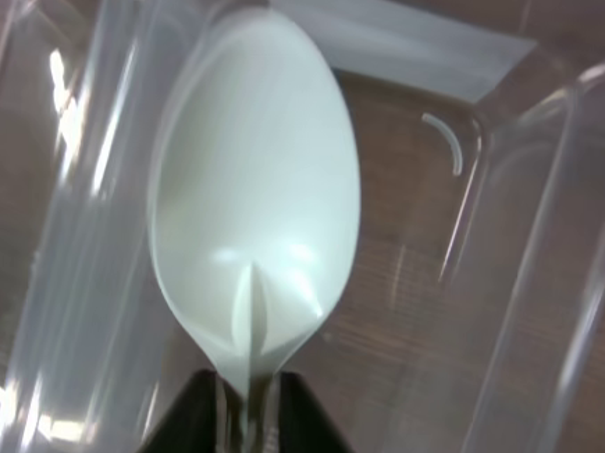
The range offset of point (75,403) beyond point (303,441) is 15.7 centimeters.
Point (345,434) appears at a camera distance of 21.6 centimeters.
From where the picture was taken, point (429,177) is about 21.3 centimeters away.
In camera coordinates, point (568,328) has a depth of 21.2 centimeters.
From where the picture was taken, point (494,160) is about 21.3 centimeters away.
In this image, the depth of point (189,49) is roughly 21.5 centimeters.
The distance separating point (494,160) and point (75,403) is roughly 23.7 centimeters.
